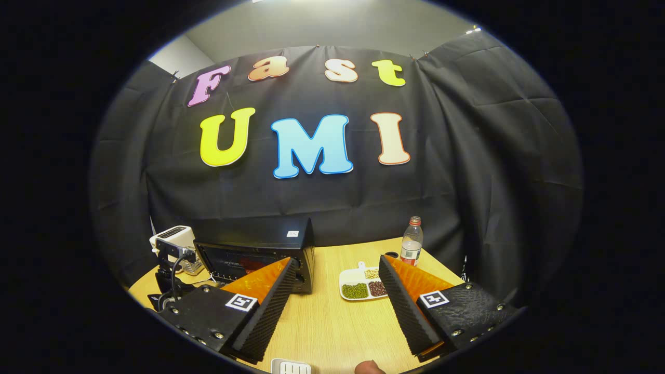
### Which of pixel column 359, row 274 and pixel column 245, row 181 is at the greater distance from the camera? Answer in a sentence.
As for pixel column 359, row 274 and pixel column 245, row 181, the farther away is pixel column 245, row 181.

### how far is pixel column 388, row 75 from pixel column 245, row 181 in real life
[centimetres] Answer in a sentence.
distance from pixel column 245, row 181 to pixel column 388, row 75 is roughly 100.7 cm

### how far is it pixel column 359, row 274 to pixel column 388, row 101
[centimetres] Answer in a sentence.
The straight-line distance between pixel column 359, row 274 and pixel column 388, row 101 is 85.9 cm.

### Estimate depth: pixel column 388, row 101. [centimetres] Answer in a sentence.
Measured from the camera, pixel column 388, row 101 is 70.4 cm away.

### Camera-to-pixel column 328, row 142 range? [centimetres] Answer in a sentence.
The photo places pixel column 328, row 142 at a depth of 67.3 cm.

